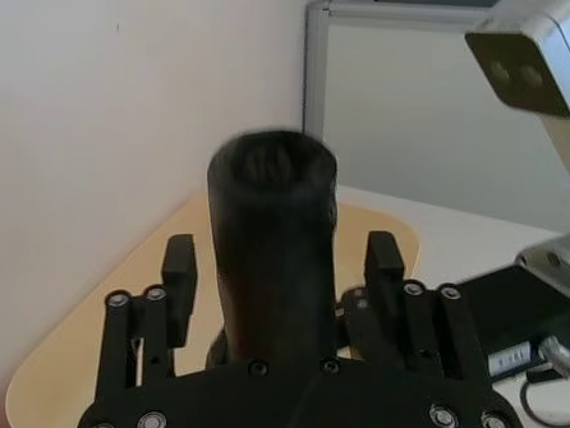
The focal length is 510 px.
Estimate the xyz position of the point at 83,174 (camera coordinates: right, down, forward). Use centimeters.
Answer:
(-16.3, -3.2, 40.2)

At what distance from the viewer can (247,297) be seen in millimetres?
149

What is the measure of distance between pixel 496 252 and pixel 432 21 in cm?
34.3

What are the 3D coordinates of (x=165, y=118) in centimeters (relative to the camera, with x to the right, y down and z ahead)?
(-11.8, -9.4, 49.2)

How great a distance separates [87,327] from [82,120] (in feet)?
0.568

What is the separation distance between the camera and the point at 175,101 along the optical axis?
0.503 metres

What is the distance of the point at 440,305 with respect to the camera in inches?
5.78

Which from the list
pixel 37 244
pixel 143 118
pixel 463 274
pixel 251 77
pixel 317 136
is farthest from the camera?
pixel 317 136

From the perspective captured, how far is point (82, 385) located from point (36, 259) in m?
0.122

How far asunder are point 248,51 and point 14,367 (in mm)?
442

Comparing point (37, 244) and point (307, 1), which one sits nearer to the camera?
point (37, 244)

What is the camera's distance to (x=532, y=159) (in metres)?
0.769

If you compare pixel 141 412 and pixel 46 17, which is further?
pixel 46 17

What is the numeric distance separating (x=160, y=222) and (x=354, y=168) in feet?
1.483

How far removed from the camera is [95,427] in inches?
3.98

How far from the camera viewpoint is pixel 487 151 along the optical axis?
2.580 ft

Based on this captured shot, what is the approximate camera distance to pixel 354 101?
2.711ft

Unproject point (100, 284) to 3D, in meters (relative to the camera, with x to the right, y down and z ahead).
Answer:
(-0.164, 0.062, 0.441)

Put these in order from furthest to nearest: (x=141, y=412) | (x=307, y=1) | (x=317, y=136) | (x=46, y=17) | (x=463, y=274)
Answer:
(x=317, y=136) → (x=307, y=1) → (x=463, y=274) → (x=46, y=17) → (x=141, y=412)

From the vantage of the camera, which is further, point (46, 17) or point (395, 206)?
point (395, 206)

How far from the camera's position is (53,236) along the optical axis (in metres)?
0.385

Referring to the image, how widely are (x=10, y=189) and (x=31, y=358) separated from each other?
0.128 m

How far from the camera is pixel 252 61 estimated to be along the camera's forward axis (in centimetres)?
64.6
